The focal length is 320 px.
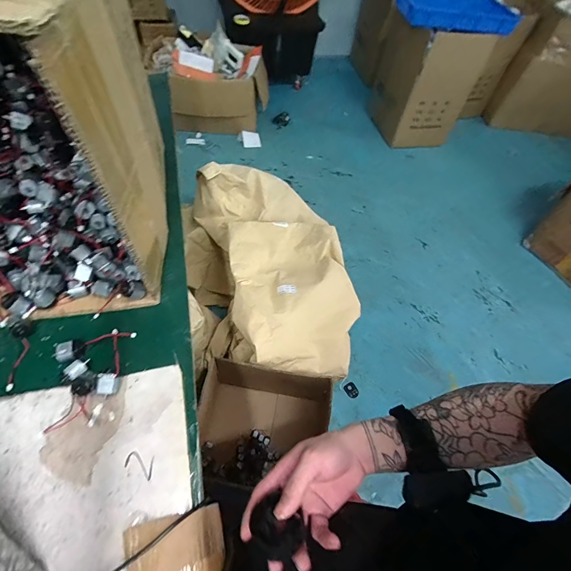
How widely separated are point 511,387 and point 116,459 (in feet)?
1.382

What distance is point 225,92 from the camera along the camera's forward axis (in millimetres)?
1706

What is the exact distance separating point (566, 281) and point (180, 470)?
176.7 cm

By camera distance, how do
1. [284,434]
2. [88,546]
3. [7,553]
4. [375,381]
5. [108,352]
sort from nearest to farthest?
1. [7,553]
2. [88,546]
3. [108,352]
4. [284,434]
5. [375,381]

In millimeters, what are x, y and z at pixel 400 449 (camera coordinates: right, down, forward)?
(131, 187, 366)

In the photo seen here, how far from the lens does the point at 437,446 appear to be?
0.362 metres

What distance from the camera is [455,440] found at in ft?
1.178

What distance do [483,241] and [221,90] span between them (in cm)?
153.3

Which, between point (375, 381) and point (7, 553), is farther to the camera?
point (375, 381)

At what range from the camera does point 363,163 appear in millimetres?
1808

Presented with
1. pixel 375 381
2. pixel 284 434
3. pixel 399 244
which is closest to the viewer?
pixel 284 434

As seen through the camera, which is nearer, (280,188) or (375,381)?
(375,381)

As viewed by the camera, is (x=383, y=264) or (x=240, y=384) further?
(x=383, y=264)

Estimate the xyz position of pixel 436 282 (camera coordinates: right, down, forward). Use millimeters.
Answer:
(648, -12, 1376)

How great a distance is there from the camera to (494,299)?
134.3 centimetres

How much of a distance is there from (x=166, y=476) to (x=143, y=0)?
2485 millimetres

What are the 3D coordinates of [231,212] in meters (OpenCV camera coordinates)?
(-0.214, -0.291, 1.268)

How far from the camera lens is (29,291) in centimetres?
34.5

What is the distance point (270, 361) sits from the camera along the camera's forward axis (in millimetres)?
885

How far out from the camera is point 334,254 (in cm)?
117.0

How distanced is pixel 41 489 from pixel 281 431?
2.550ft

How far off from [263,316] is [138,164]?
633 mm

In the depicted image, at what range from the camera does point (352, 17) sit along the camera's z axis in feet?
7.436
